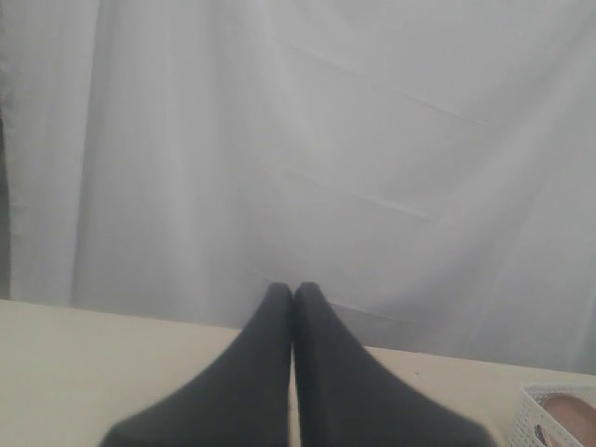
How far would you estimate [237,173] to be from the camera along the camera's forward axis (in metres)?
0.98

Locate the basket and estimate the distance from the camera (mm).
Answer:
(545, 424), 562 mm

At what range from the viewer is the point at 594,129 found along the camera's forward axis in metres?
1.04

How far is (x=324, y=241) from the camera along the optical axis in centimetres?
104.6

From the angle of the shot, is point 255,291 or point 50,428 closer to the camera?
point 50,428

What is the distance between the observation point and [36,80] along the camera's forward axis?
0.88 metres

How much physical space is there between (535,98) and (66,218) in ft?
3.41

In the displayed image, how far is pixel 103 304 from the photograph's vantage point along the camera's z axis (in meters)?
1.02

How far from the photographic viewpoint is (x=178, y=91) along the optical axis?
36.33 inches

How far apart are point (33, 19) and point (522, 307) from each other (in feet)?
4.05

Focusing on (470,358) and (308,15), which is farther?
(470,358)

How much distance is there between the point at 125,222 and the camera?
0.98m

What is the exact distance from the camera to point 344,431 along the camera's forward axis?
5.3cm

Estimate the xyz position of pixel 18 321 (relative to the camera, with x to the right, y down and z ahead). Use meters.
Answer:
(-0.388, 0.166, 0.647)

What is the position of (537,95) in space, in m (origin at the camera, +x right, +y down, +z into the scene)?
(0.534, -0.238, 1.024)

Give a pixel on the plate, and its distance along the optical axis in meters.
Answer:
[570, 412], 0.615 meters

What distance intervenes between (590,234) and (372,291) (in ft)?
1.78

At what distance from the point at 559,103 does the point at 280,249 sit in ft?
2.29
